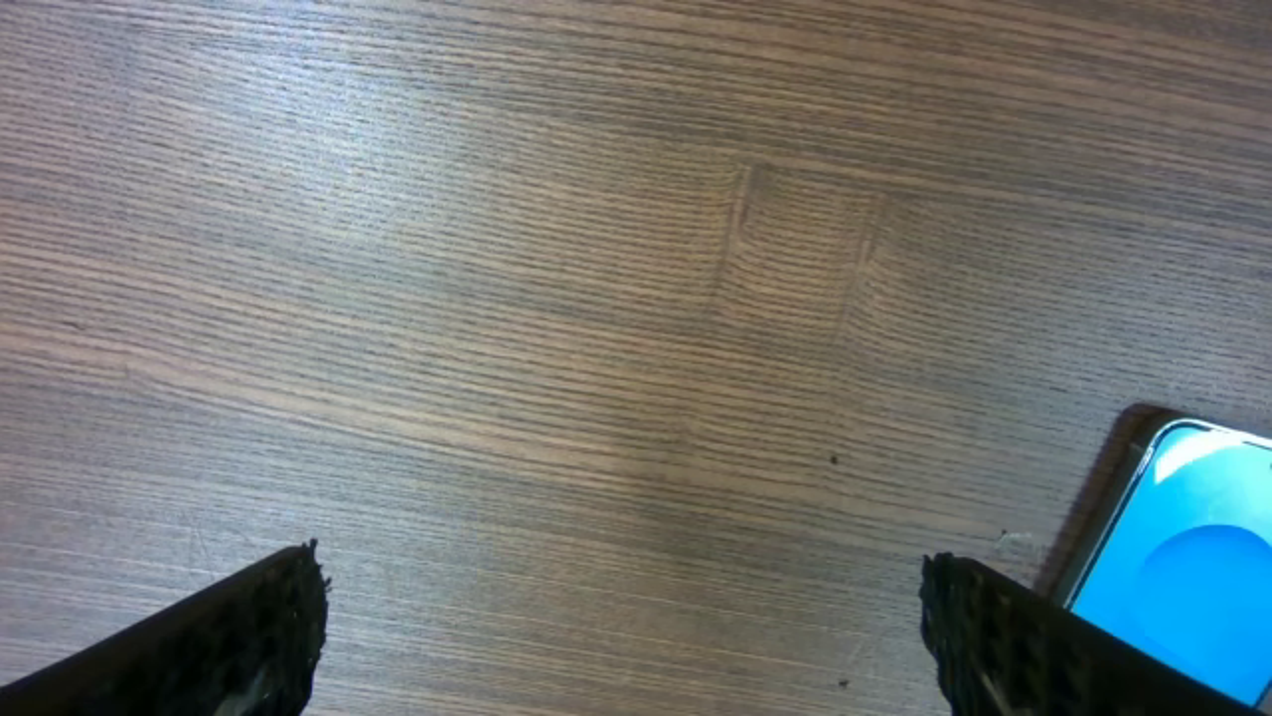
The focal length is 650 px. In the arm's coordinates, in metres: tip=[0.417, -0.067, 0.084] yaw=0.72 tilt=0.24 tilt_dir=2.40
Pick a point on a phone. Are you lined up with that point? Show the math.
Phone: at (1167, 585)
Going straight down, the gripper lands at: (642, 404)
Error right in the image ≈ 0.159 m
Error up in the image ≈ -0.053 m
Image right, in the arm's axes = (cos(yaw), sin(yaw)) = (cos(0.72), sin(0.72)) = (0.752, 0.659)
Image up, in the arm's axes = (-sin(yaw), cos(yaw)) = (-0.659, 0.752)
Move = error right × image right + error up × image up = 0.159 × (0.752, 0.659) + (-0.053) × (-0.659, 0.752) = (0.154, 0.065) m
Goal = tip + move = (0.417, -0.067) + (0.154, 0.065) = (0.571, -0.002) m
Distance to move = √(0.154² + 0.065²) = 0.167 m
Lined up (within 0.02 m)? 0.167 ≥ 0.02, so no
